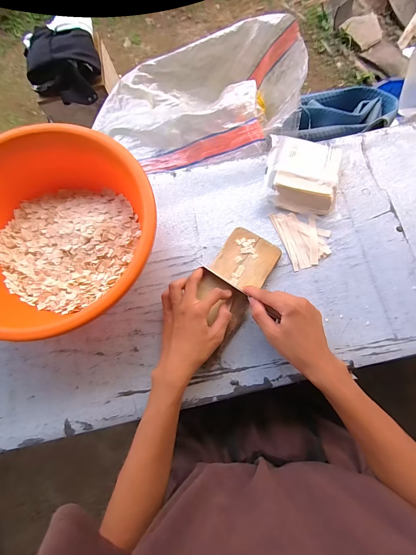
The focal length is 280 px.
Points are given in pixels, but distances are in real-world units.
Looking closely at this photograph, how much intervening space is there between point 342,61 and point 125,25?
1.453m

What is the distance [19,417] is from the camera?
429mm

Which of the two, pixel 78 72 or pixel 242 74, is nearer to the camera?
pixel 242 74

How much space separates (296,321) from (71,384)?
13.96 inches

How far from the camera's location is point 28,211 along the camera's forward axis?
491mm

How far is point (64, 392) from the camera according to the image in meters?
0.435

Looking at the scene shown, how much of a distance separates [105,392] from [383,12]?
2467 mm

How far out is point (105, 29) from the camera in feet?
6.261

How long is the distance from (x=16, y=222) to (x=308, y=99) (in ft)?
2.455

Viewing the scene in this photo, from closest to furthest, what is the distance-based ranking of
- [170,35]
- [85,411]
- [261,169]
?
[85,411] < [261,169] < [170,35]

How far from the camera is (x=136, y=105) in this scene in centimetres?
67.3

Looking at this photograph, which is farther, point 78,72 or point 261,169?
point 78,72

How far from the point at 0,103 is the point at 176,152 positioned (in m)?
1.895

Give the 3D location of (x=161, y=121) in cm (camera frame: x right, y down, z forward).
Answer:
(-10.0, -33.4, 59.9)

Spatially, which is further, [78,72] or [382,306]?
[78,72]

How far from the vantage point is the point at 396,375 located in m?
1.156

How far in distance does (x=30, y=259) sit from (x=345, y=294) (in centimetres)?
52.6

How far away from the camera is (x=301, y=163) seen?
47.9cm

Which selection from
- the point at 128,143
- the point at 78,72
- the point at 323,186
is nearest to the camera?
the point at 323,186

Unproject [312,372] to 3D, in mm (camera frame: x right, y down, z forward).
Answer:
(135, 122, 361)

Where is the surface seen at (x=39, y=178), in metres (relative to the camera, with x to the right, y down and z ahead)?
(-0.325, -0.191, 0.539)

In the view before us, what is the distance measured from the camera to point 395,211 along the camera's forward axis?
0.486 meters

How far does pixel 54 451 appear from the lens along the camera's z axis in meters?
1.035
